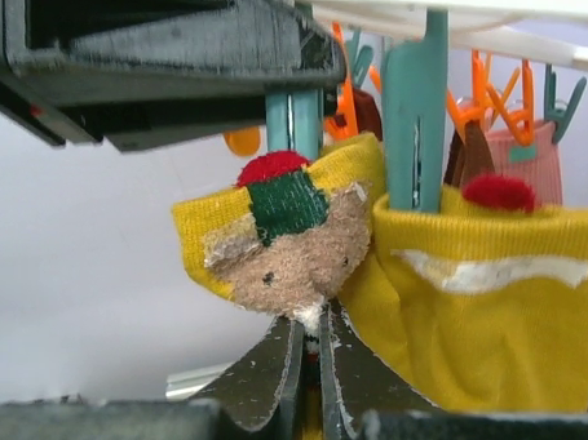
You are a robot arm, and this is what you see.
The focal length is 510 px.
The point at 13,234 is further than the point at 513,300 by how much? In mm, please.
402 mm
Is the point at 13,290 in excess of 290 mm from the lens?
yep
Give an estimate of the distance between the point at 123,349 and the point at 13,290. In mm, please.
134 mm
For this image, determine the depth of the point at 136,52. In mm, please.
139 mm
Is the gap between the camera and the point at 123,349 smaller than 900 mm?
yep
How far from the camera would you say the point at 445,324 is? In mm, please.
139 mm
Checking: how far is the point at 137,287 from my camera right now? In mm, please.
580 mm
